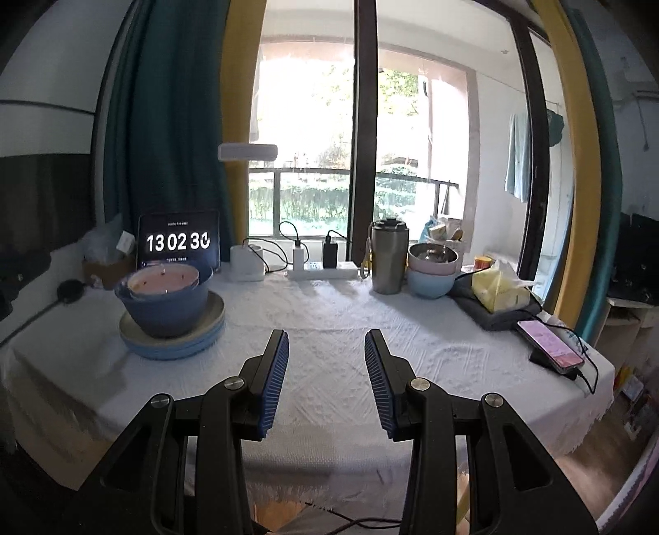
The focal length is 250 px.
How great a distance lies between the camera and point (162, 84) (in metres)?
0.475

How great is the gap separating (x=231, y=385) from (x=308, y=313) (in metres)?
0.400

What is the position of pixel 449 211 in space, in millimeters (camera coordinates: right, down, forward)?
(1234, -573, 2289)

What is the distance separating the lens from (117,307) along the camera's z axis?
40.0cm

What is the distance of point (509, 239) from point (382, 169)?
62.38 inches

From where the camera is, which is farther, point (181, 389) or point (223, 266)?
point (223, 266)

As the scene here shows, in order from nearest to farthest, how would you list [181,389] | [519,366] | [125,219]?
[181,389] < [519,366] < [125,219]

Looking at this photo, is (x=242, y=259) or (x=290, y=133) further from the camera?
(x=290, y=133)

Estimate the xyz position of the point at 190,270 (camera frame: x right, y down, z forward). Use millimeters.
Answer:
(-221, 4, 374)

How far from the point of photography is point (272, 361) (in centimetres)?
9.2

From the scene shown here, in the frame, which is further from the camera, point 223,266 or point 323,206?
point 323,206

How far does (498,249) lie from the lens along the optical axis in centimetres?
224.5

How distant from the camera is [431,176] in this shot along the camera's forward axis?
6.837ft

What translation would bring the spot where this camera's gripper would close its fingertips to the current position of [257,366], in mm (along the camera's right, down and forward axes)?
(-27, 1, -40)

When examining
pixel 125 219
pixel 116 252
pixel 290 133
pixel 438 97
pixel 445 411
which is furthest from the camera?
pixel 438 97

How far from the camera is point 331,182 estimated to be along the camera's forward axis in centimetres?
210.2

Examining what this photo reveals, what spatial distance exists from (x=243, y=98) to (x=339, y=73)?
131.2 cm

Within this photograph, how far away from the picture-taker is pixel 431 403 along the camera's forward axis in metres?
0.066

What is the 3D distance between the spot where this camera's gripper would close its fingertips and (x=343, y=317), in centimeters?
34.2

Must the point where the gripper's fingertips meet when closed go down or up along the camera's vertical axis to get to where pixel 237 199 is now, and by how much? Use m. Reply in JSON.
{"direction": "up", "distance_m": 0.227}

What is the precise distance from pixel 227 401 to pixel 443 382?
1.004 ft

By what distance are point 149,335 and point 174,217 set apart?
41.5 centimetres

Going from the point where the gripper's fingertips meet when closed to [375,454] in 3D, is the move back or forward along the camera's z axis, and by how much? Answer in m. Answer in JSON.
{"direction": "forward", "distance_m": 0.064}

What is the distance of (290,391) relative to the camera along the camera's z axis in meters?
0.278

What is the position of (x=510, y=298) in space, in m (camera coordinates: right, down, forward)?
(0.354, 0.057, 0.389)

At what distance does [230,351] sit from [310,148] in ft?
6.454

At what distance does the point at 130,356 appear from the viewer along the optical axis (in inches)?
11.08
